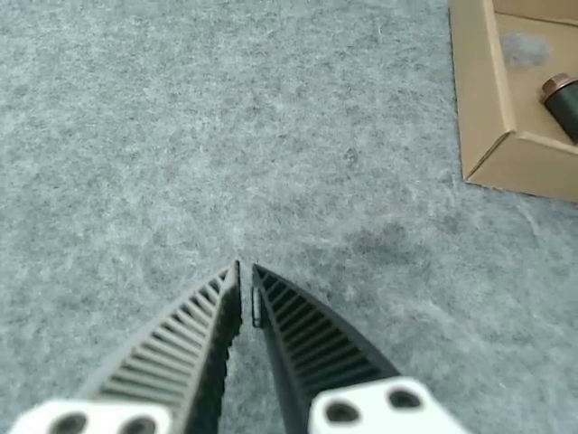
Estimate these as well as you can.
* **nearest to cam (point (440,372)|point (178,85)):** Point (440,372).
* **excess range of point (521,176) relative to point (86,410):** 12 cm.
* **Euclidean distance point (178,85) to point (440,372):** 20 cm.
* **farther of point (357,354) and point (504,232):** Point (504,232).
